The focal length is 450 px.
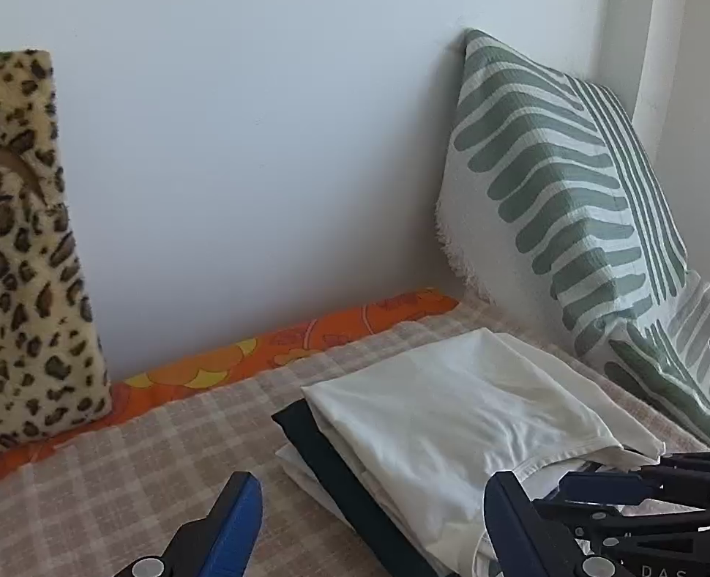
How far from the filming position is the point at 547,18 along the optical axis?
0.71 meters

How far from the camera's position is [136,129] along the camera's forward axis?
39.3 centimetres

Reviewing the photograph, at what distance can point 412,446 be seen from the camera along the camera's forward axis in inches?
11.47

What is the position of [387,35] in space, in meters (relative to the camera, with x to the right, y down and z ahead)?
(0.039, -0.343, 0.536)

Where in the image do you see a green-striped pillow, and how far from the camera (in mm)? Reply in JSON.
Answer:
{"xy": [565, 190], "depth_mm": 568}

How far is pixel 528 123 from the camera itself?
0.59 m

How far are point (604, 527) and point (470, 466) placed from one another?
138 millimetres

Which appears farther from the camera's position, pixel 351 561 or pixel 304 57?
pixel 304 57

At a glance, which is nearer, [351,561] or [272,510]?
[351,561]

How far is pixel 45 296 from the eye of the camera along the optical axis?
1.034 ft

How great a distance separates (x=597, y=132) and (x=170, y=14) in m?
0.74

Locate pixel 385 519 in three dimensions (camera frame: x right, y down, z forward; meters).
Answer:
(0.018, 0.142, 0.252)

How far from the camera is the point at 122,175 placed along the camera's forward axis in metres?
0.40

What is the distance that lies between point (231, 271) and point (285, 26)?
0.976 feet

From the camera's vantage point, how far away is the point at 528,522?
0.271 feet

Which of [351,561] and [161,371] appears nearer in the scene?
[351,561]

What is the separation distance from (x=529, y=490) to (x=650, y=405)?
13.19 inches

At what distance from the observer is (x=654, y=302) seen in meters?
0.71

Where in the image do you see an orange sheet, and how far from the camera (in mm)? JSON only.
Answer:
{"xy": [236, 359], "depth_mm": 473}
